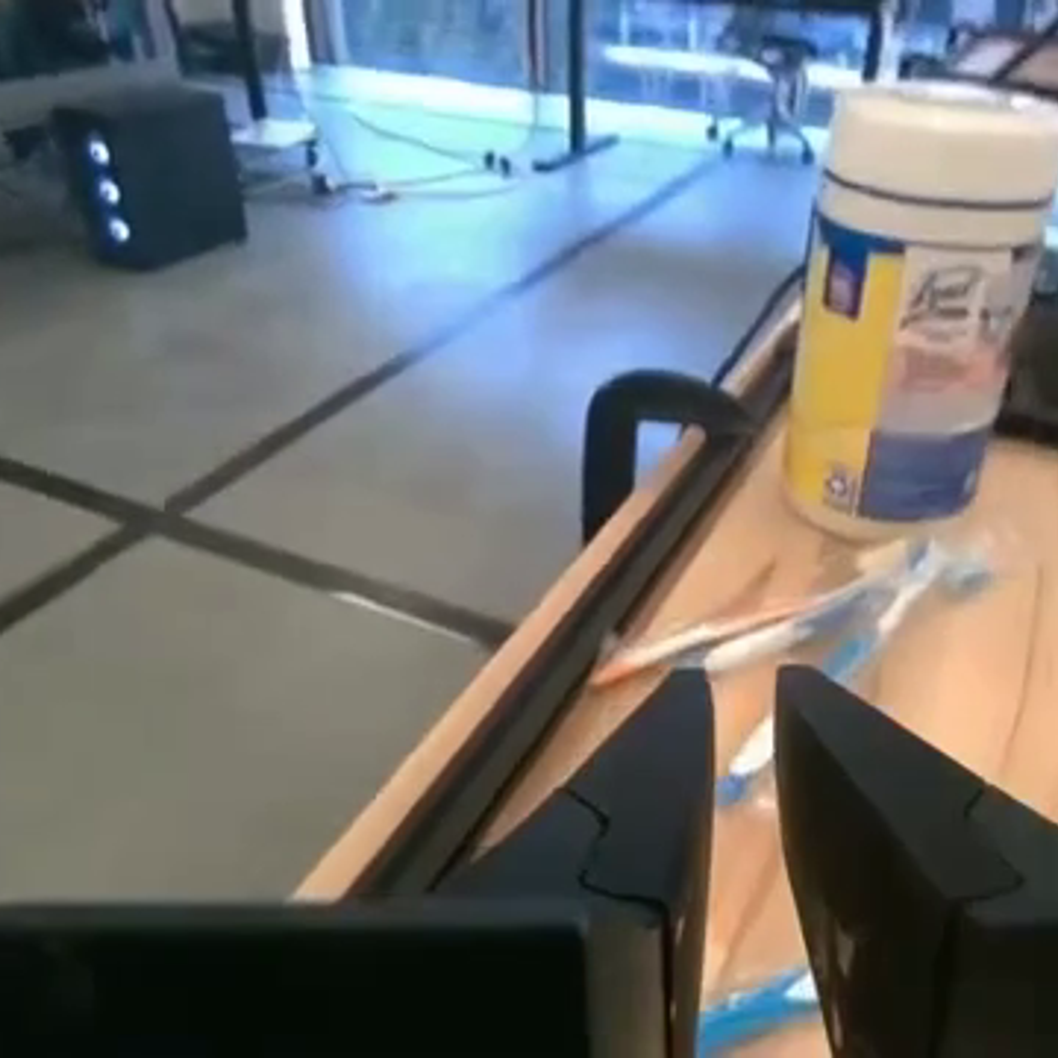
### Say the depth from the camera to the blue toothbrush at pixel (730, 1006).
about 28.7 centimeters

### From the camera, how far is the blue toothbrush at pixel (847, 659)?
about 41.9 centimeters

